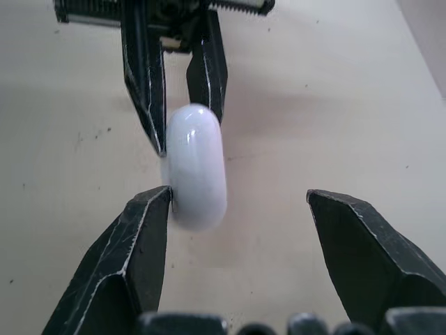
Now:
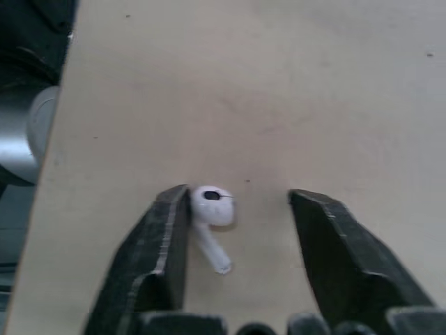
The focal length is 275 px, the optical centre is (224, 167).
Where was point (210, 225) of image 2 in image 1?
moved
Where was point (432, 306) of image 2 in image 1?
on the gripper
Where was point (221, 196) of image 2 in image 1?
moved
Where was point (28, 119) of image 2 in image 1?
out of view
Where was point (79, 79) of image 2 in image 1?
out of view
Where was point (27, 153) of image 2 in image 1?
out of view
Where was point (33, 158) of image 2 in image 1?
out of view
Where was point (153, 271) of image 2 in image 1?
on the gripper
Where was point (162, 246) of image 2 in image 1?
on the gripper
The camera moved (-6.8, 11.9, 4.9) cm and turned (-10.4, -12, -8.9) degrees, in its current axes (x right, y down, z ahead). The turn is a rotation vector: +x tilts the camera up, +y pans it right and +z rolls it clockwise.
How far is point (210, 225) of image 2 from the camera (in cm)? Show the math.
In image 1: it moved, so can't triangulate
Depth by eye ≈ 9.6 cm
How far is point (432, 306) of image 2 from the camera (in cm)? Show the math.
In image 1: it moves with the camera, so can't triangulate
Depth by eye ≈ 5.7 cm
